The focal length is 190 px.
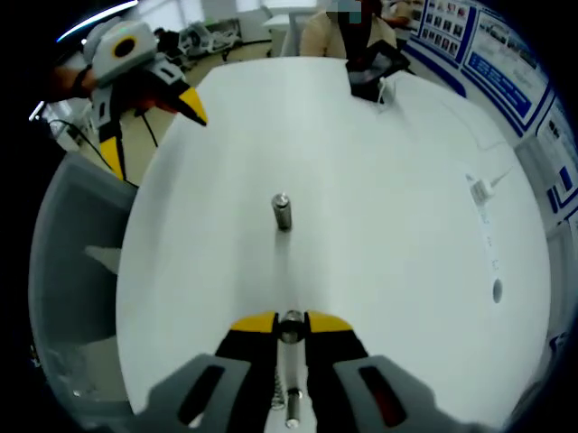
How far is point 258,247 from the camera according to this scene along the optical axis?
195mm

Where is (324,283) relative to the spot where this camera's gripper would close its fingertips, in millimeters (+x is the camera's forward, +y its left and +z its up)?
(54, -29, 2)

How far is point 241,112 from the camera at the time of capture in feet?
0.95

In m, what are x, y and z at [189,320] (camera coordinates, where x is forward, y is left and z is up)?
(0.164, 0.111, -0.105)

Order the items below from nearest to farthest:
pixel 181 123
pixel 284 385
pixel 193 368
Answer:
pixel 193 368 → pixel 284 385 → pixel 181 123

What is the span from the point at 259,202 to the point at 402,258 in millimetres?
176

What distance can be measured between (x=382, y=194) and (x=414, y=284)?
0.12 metres

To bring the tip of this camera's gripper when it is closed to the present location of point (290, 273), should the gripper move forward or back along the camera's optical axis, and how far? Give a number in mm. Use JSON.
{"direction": "forward", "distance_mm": 59}

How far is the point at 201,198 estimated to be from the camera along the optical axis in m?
0.22

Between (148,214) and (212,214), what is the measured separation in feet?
0.37

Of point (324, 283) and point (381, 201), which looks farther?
point (381, 201)

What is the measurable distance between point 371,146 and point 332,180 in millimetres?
96

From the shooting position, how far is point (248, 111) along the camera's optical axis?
29.0 cm

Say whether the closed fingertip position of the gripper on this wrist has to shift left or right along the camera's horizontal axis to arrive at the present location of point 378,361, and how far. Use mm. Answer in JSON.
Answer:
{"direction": "right", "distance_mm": 28}

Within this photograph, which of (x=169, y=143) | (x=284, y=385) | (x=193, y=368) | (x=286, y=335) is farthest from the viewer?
(x=169, y=143)

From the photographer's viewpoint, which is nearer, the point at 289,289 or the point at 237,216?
the point at 289,289

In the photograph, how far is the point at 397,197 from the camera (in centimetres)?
21.5

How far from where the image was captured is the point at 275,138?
0.26 meters

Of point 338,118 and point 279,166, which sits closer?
point 279,166

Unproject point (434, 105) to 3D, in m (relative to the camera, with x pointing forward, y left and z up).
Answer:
(0.324, -0.385, 0.319)

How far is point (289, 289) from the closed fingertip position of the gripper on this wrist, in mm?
53

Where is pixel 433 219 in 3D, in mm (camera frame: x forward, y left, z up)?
(201, -189, 5)

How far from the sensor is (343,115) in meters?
0.28

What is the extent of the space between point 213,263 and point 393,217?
21.2 cm

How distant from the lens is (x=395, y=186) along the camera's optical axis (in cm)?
22.1

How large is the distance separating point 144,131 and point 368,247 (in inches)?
102.59

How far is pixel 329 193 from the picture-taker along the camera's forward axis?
21.8cm
